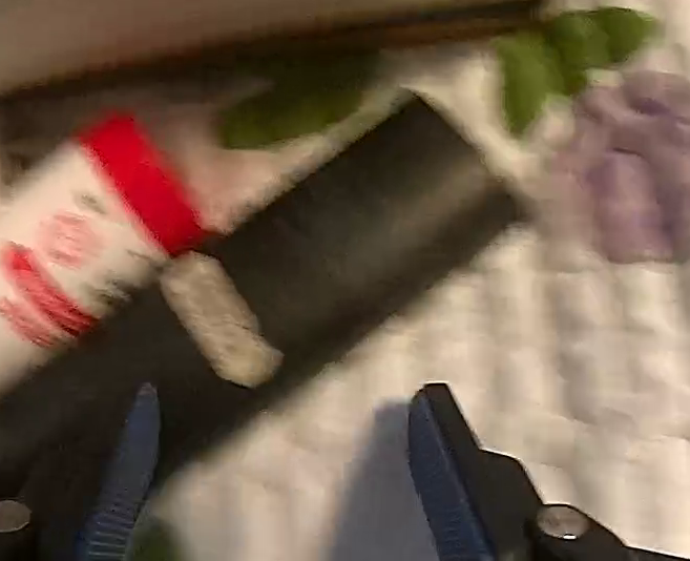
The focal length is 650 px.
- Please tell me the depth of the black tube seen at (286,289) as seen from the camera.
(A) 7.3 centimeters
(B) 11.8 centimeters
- (B) 11.8 centimeters
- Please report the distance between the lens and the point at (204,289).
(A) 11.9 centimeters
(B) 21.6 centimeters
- (A) 11.9 centimeters
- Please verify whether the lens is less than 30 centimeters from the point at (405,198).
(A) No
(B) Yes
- (B) Yes
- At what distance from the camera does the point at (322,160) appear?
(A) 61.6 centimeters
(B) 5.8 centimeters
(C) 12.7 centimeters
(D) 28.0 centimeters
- (C) 12.7 centimeters
